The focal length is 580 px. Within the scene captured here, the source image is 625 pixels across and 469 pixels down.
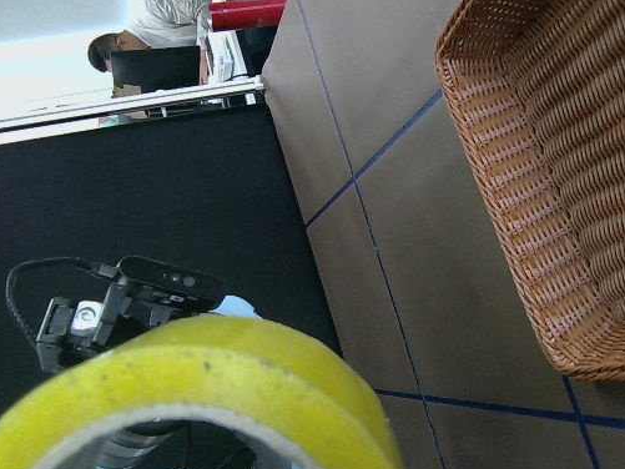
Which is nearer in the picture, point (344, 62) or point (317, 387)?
point (317, 387)

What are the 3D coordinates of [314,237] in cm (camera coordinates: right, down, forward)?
(0.6, 0.7, 136.8)

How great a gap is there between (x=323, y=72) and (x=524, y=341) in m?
0.620

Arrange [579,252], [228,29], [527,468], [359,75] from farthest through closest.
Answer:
[228,29]
[359,75]
[527,468]
[579,252]

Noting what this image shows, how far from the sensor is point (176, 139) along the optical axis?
1.413 metres

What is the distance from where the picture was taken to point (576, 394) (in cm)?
59.8

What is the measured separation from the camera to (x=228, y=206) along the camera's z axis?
1.412m

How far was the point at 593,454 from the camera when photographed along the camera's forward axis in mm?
598

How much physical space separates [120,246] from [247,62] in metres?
0.910

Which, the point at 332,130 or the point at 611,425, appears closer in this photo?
the point at 611,425

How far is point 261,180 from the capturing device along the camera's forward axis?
56.69 inches

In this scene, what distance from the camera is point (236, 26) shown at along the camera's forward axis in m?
1.335

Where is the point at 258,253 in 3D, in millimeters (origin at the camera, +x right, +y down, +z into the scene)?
(-129, 46, 1404)

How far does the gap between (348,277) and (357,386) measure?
108.9cm

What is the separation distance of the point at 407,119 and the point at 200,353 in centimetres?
73.2

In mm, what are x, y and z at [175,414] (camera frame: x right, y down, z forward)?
(-25, 34, 110)

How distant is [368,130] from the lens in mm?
934

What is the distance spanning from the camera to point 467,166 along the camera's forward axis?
0.688 meters

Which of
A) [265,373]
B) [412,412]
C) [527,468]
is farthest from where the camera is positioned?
[412,412]

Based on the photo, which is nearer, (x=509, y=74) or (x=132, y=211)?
(x=509, y=74)

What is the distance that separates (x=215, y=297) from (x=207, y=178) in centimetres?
93.2

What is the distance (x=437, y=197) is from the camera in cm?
77.5

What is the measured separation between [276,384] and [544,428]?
656 millimetres
